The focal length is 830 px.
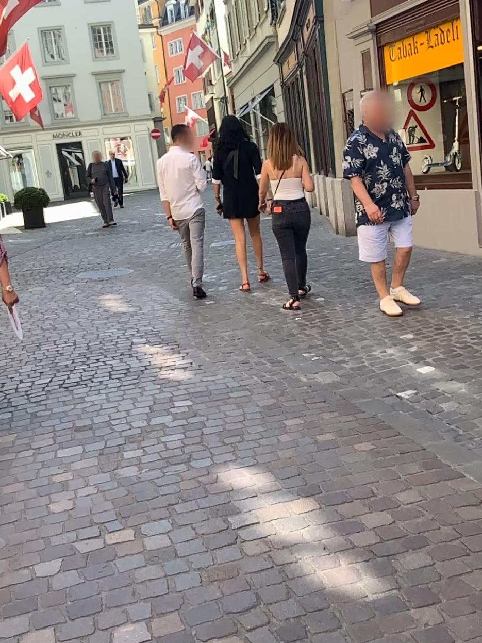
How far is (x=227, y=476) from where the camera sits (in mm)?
3513

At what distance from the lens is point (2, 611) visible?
263 cm

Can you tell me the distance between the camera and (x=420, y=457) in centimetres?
352

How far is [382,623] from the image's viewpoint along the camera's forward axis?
2.32 metres

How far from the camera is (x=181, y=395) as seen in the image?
190 inches

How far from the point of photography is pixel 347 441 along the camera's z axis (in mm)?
3806

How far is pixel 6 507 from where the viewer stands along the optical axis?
344 centimetres

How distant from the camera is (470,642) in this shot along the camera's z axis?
218 centimetres

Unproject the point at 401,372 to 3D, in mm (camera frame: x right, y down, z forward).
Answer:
(937, 296, 4805)

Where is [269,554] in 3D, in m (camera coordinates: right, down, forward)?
(0.10, 0.78, 2.79)

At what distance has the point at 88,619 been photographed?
8.28 feet

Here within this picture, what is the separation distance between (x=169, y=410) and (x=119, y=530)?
1.48 meters

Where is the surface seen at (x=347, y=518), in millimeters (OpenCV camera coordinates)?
(385, 714, 2997)
